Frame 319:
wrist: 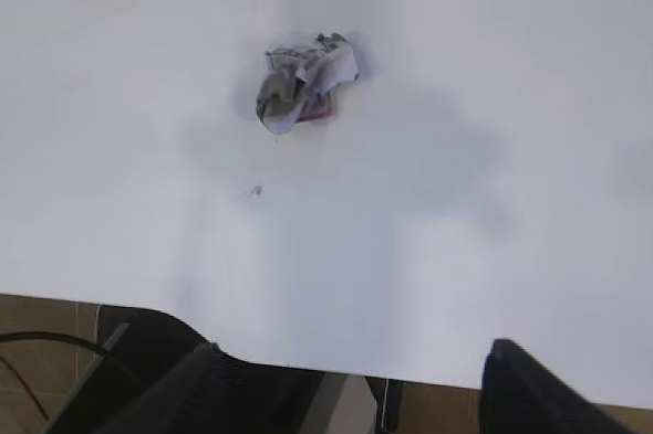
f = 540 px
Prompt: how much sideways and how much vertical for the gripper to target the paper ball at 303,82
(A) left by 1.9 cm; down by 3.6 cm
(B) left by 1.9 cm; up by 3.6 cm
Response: B

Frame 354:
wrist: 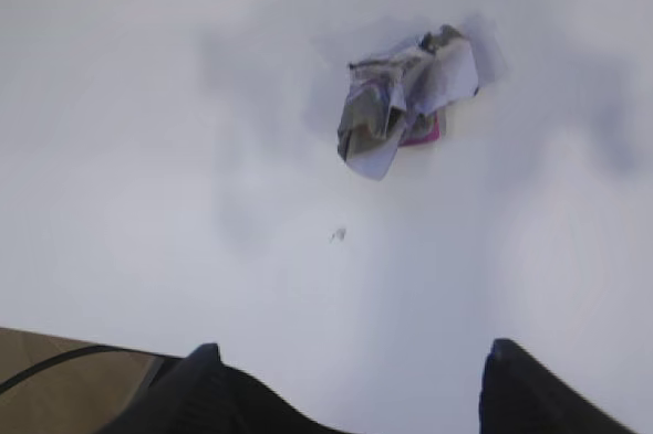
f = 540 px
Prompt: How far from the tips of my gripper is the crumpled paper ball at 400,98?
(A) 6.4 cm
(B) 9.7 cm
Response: B

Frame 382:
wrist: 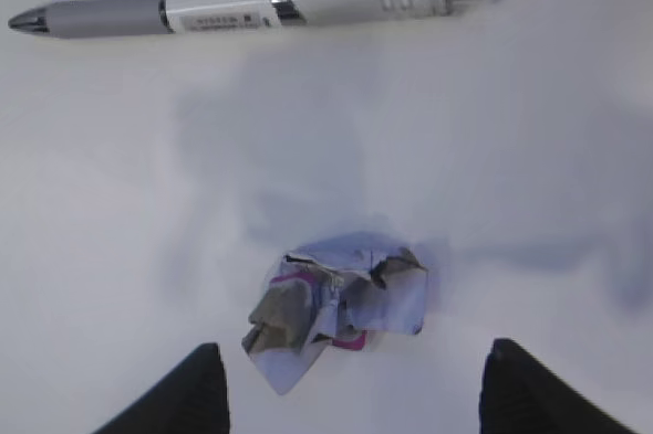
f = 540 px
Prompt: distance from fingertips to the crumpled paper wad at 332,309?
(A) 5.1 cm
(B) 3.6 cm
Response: B

